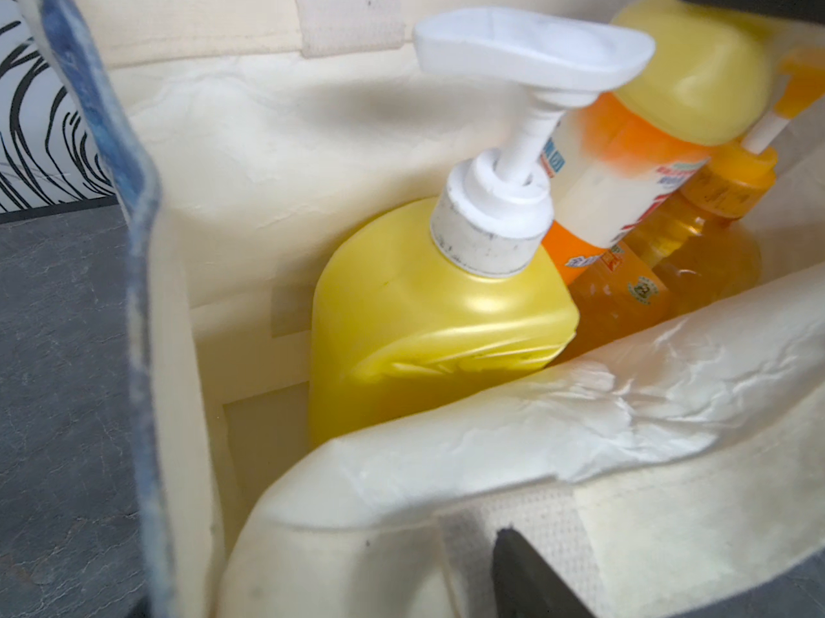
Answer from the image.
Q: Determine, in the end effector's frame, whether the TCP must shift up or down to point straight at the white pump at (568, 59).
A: For pointing at the white pump at (568, 59), the required vertical shift in the gripper's own frame is up.
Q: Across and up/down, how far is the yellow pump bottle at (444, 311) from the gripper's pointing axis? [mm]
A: You'd move 29 mm to the right and 20 mm up.
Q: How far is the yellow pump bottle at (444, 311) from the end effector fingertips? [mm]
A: Looks like 74 mm.
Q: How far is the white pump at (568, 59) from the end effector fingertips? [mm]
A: Looks like 111 mm.
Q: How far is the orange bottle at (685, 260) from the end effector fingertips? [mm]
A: Looks like 235 mm.
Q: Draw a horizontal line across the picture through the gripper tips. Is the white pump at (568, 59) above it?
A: Yes.
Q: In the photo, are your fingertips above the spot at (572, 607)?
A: Yes.
